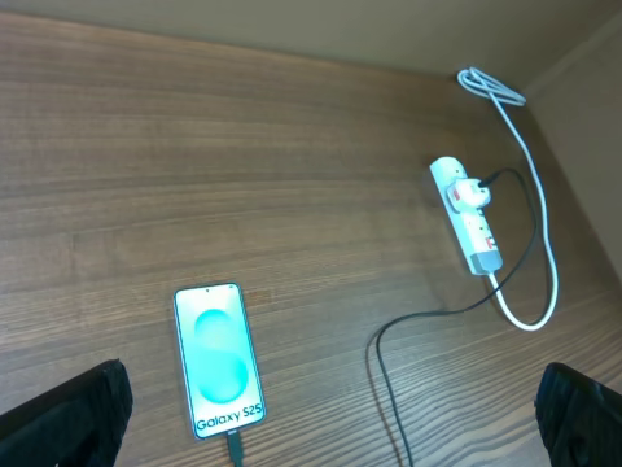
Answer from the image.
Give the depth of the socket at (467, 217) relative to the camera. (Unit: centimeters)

65.7

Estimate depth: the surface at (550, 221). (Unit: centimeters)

80.1

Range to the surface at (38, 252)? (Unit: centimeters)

40.9

